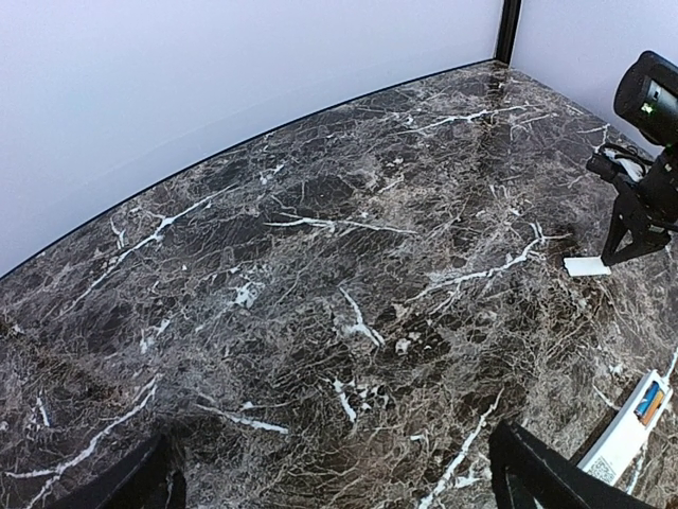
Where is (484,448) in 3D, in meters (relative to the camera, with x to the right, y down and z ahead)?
(0.125, 0.155, 0.248)

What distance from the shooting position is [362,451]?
0.258m

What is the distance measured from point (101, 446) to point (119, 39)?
1.484ft

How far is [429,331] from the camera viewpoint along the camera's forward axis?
317mm

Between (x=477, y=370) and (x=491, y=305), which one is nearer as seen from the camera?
(x=477, y=370)

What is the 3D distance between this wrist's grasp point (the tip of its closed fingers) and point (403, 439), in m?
0.200

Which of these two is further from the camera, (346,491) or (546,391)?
(546,391)

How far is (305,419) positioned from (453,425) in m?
0.122

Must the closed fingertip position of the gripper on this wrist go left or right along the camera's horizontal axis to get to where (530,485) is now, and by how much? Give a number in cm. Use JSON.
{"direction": "right", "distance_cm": 4.7}

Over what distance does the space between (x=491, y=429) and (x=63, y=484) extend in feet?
1.302

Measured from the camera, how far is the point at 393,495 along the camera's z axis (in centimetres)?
23.4

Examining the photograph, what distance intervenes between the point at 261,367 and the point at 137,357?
13.2cm

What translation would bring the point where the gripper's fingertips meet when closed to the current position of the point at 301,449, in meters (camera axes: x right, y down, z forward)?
(-0.026, 0.100, 0.170)

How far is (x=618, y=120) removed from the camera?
55.2cm

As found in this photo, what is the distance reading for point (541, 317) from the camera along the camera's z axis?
31.3 cm

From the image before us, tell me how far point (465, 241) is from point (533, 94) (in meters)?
0.432

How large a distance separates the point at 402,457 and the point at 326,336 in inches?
4.95

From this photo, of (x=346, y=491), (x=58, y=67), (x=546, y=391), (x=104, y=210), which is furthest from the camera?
(x=104, y=210)

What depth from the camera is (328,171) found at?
1.508 feet

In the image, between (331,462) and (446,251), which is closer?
(331,462)

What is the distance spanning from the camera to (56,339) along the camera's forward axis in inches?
13.07

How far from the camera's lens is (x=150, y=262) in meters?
0.390

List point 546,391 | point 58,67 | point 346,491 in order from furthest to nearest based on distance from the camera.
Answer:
point 58,67
point 546,391
point 346,491

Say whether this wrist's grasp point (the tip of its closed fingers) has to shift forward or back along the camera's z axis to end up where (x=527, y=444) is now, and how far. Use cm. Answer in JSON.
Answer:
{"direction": "back", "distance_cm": 2.0}

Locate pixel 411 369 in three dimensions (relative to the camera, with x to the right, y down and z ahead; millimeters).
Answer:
(70, 97, 297)

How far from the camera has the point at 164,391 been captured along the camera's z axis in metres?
0.296

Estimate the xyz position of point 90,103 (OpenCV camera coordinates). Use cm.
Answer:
(-30.8, -19.6, 36.9)
